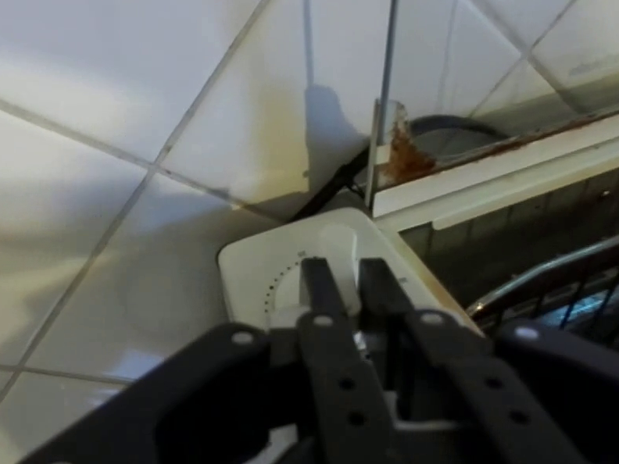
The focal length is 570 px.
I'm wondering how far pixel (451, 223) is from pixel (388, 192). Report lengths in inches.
1.7 in.
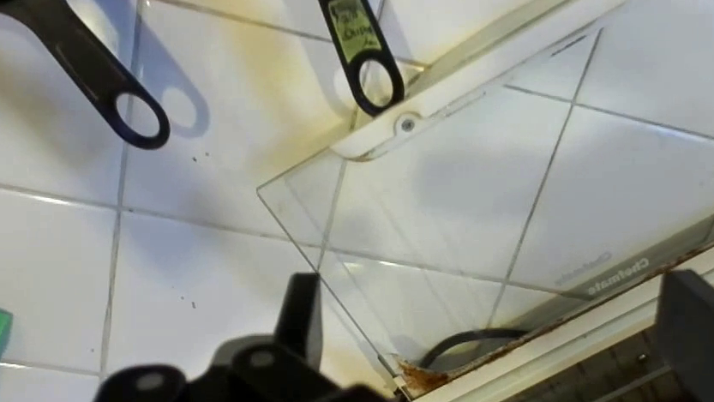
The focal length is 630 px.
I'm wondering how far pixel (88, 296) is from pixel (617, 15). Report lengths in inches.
12.8 in.
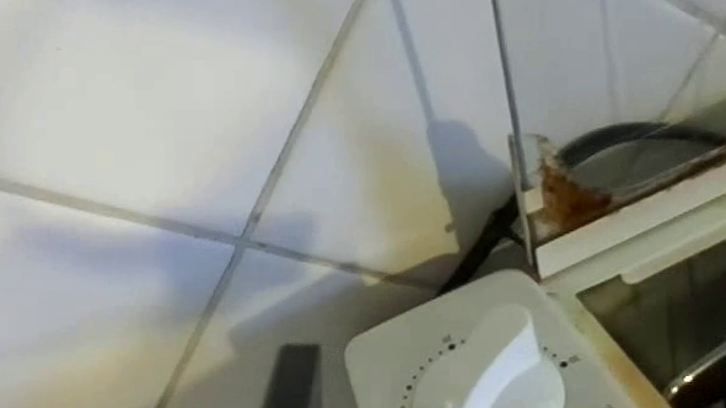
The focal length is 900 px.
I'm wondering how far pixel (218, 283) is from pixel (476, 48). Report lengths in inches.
3.9 in.
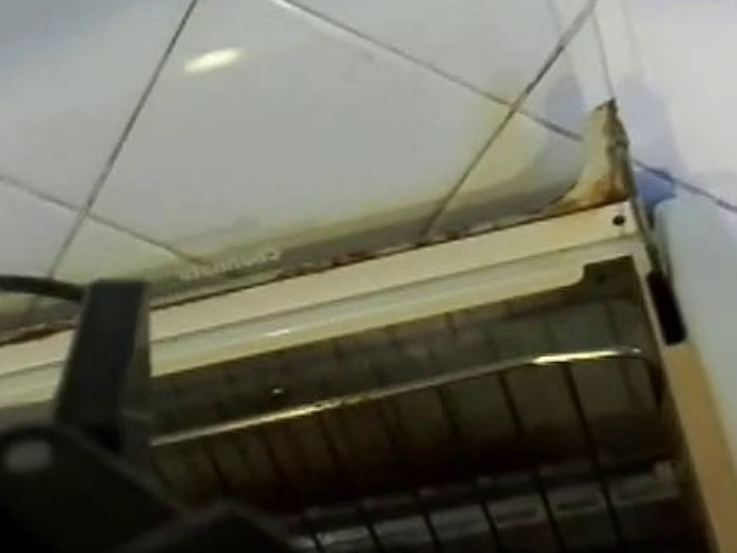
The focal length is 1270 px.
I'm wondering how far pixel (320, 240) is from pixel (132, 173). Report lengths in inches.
2.9 in.
